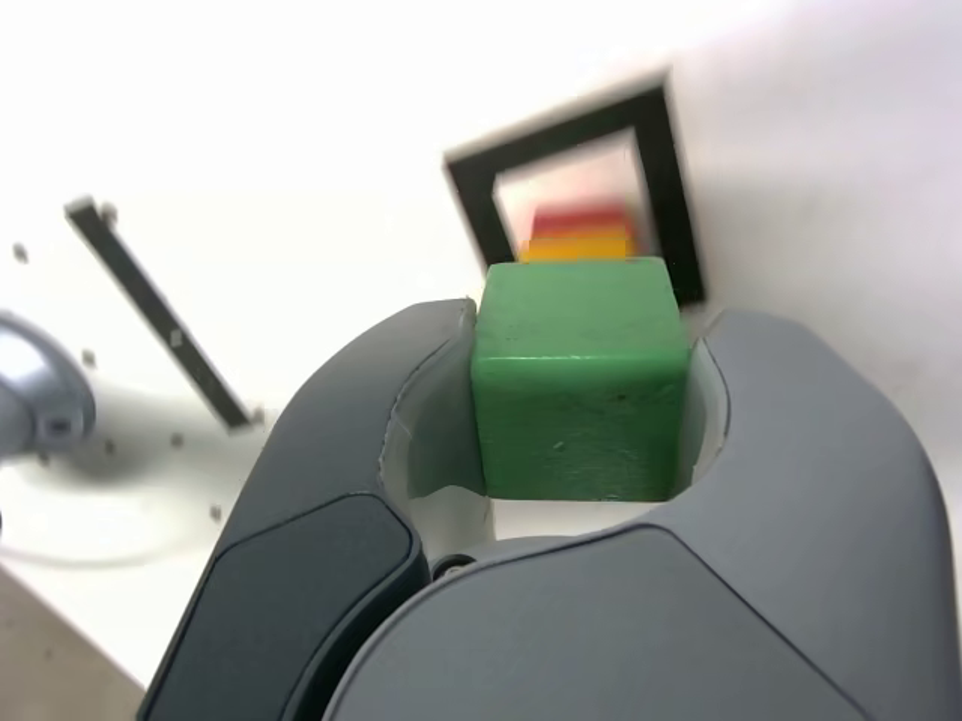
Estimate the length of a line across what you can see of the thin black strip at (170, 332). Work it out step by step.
Actual span ≈ 14.8 cm
Endpoints: (75, 203), (241, 427)
Span in the image = √((241 - 75)² + (427 - 203)²) = 279 px
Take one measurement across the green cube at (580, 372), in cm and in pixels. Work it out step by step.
Actual span ≈ 5.1 cm
Endpoints: (580, 263), (580, 499)
Span in the image = 499 - 263 = 236 px
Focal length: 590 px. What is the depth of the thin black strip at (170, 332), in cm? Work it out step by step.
Distance = focal length · actual span / span in the image = 590 · 14.8 / 279 = 31.3 cm
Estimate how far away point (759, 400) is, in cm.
7.7
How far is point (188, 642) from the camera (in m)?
0.06
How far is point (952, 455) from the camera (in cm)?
31.1
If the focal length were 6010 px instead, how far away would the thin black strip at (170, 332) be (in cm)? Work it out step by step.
Distance = focal length · actual span / span in the image = 6010 · 14.8 / 279 = 318.8 cm
